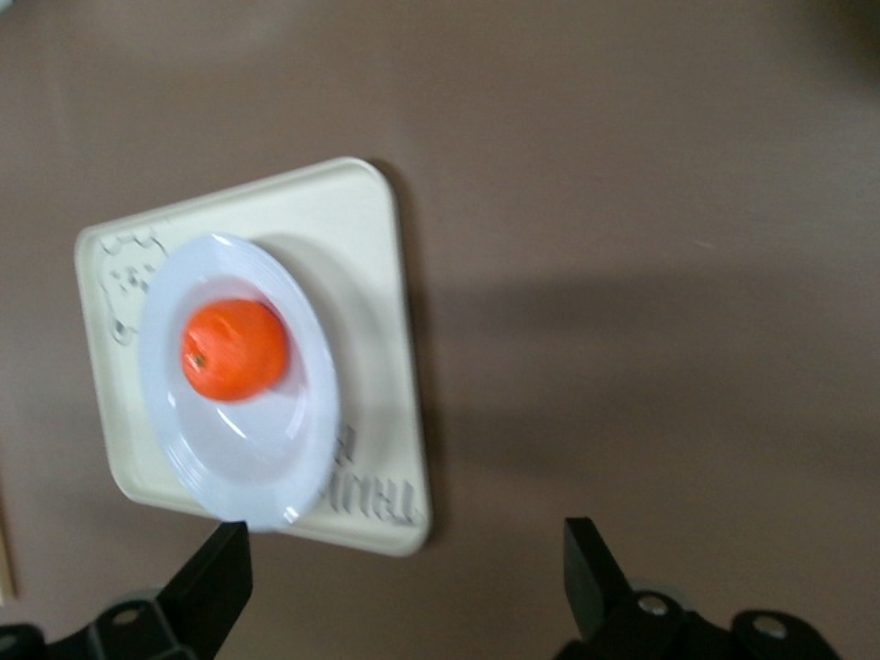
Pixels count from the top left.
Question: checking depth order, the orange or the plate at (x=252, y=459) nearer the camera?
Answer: orange

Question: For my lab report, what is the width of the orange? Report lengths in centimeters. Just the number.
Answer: 7.3

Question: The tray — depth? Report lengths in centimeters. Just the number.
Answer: 37.4

